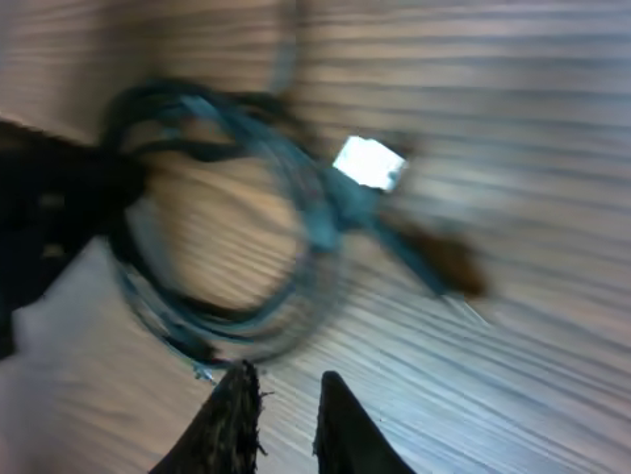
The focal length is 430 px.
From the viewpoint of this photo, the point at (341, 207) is 17 cm away.
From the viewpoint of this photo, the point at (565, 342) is 14 cm away.
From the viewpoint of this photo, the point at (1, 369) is 33 cm away.
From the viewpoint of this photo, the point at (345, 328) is 18 cm away.
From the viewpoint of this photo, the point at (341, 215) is 17 cm away.
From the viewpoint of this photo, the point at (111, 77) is 21 cm away.
